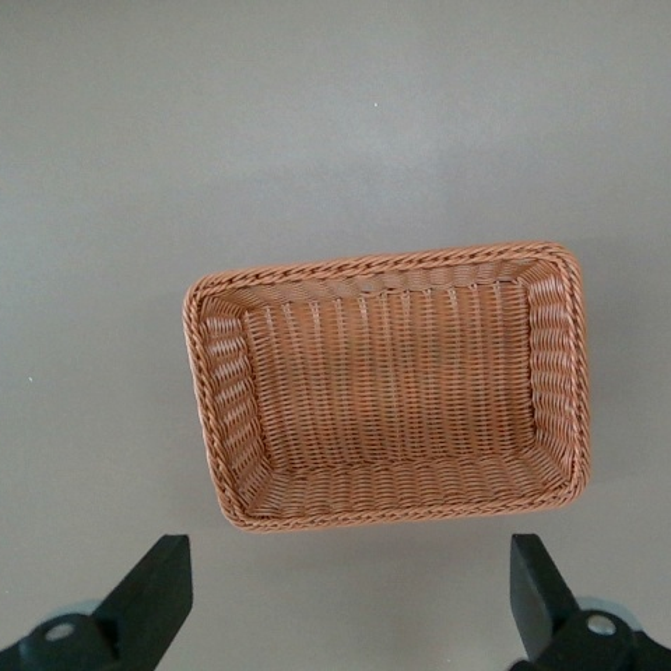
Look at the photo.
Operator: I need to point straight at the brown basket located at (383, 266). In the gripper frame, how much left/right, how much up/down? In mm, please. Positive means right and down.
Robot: [+8, -99]
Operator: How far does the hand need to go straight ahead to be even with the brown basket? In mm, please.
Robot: 303
